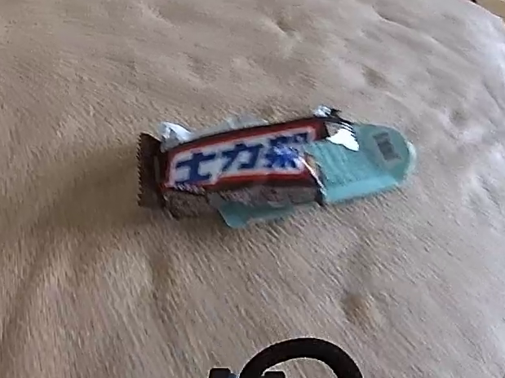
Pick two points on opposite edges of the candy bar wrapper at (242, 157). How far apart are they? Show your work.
Real size ≈ 3.0 cm
Endpoints: (238, 127), (249, 206)
Size in pixels = √((249 − 238)² + (206 − 127)²) = 80 px
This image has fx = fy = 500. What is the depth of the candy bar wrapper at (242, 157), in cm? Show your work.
Depth = focal length × real size / size in pixels = 500 × 3.0 / 80 = 18.8 cm
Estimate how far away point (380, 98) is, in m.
0.27
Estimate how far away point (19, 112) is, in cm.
19.4
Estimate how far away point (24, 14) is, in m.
0.22
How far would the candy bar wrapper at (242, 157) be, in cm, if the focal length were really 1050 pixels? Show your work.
Depth = focal length × real size / size in pixels = 1050 × 3.0 / 80 = 39.4 cm
